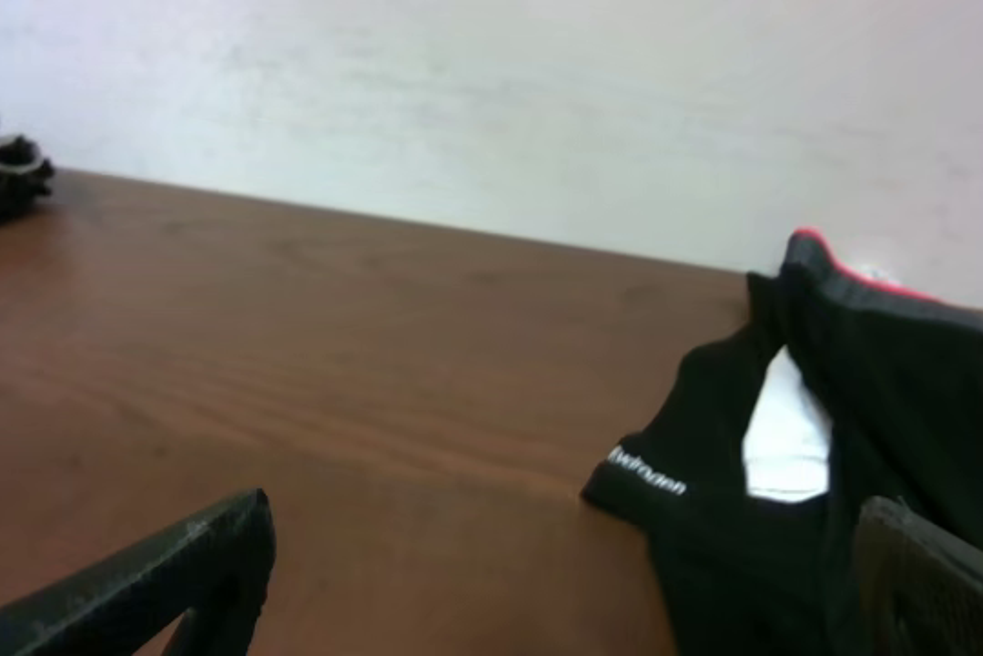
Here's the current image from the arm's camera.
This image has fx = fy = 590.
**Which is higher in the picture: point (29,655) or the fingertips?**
The fingertips.

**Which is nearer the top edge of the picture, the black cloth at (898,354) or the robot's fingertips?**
The black cloth at (898,354).

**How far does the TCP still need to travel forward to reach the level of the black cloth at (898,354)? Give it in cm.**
Roughly 29.4 centimetres.

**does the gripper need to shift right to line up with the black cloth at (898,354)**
Yes.

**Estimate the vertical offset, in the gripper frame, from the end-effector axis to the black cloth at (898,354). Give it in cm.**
11.7 centimetres down.

